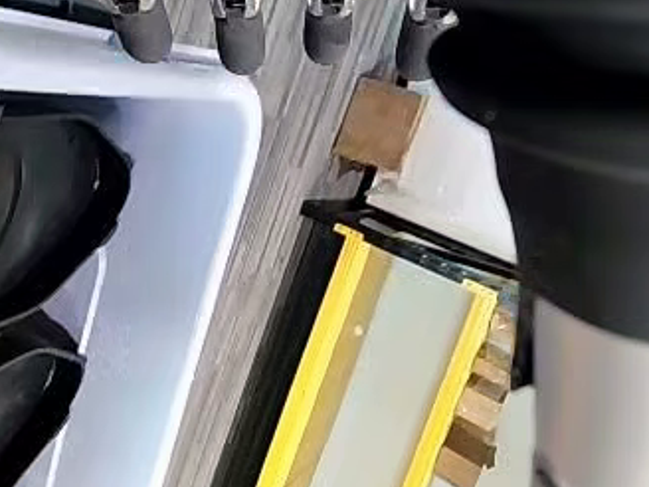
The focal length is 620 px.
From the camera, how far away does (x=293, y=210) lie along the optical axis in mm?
1328

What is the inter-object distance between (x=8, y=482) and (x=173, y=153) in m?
0.219

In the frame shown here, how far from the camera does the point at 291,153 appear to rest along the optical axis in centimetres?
122.7

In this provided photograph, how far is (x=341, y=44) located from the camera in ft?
0.597

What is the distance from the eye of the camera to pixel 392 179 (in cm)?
154.6

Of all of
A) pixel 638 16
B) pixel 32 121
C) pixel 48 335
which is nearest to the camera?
pixel 638 16

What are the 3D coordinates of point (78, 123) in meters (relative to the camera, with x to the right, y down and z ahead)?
(-0.137, -0.066, 0.330)

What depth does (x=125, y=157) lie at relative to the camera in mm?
359

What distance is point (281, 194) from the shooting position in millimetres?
1253

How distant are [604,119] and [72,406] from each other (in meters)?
0.425

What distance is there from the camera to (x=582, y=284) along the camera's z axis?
0.205ft

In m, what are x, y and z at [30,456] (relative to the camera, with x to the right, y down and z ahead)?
(-0.179, 0.129, 0.375)

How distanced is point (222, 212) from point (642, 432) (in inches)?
12.63

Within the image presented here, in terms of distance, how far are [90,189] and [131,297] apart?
0.252ft

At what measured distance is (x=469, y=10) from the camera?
0.062 m

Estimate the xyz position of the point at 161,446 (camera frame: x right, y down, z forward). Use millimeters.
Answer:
(-105, 130, 402)

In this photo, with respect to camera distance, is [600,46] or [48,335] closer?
[600,46]

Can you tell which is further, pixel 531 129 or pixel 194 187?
pixel 194 187

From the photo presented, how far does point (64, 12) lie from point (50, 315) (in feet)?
0.669

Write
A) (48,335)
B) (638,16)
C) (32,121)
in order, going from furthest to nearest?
(48,335)
(32,121)
(638,16)

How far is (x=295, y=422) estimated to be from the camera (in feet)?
4.302

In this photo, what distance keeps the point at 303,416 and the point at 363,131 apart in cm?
62.8

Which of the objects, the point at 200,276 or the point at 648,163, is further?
the point at 200,276
